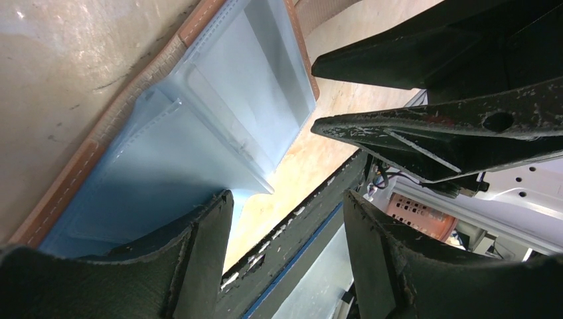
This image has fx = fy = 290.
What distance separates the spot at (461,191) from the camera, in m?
0.419 m
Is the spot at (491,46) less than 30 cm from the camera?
yep
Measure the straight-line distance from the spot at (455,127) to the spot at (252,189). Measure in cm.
10.9 cm
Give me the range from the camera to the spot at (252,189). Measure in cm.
17.1 cm
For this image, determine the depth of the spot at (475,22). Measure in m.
0.125 m
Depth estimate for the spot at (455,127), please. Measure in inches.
4.6 in
